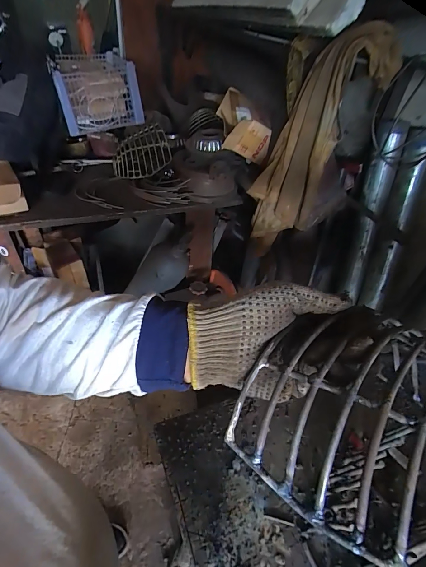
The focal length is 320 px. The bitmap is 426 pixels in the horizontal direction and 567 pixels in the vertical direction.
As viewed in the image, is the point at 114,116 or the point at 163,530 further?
the point at 114,116

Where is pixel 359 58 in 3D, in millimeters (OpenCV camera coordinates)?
(293, -449, 632)

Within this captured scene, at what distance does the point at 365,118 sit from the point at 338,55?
0.626 metres

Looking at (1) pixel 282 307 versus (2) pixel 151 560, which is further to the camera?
(2) pixel 151 560

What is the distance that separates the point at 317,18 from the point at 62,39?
1416mm

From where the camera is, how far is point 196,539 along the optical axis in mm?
305

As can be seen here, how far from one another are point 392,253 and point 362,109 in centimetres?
53.9

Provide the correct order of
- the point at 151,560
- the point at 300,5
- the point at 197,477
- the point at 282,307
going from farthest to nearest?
1. the point at 151,560
2. the point at 300,5
3. the point at 197,477
4. the point at 282,307

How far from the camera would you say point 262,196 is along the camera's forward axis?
870 mm

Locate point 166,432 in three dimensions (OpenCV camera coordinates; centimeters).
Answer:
(-5.4, 17.3, 36.8)

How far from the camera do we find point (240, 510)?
32.7cm

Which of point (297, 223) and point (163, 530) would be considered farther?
point (163, 530)

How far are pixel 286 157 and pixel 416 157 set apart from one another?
0.389m

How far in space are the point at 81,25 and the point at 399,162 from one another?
1.751 metres

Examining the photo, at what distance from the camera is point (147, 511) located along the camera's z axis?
41.00 inches

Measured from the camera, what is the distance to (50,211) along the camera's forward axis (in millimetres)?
888

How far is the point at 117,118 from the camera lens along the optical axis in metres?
1.209

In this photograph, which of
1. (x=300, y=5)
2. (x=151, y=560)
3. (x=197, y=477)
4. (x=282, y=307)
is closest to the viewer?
(x=282, y=307)

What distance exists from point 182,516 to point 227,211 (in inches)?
48.21

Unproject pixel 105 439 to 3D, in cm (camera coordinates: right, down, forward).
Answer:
(-40.7, 58.8, 119.6)

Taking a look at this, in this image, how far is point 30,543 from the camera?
0.673 feet

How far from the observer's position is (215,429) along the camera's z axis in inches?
14.92

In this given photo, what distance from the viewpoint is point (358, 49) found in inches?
23.61
